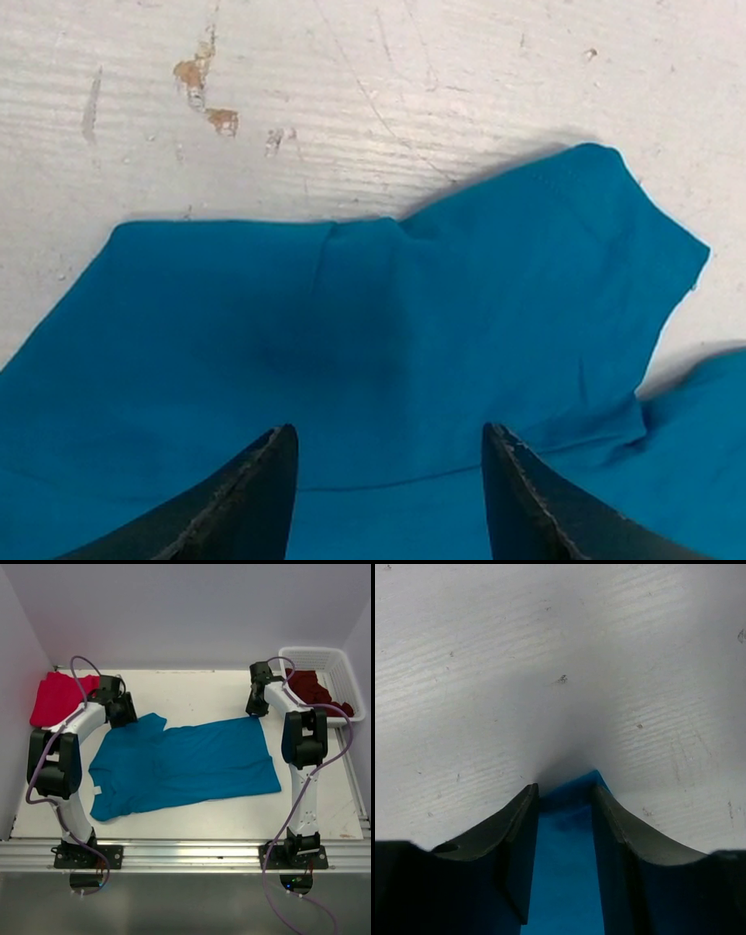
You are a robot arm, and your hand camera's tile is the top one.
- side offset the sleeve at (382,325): 5mm to the left
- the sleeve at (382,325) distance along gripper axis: 52mm
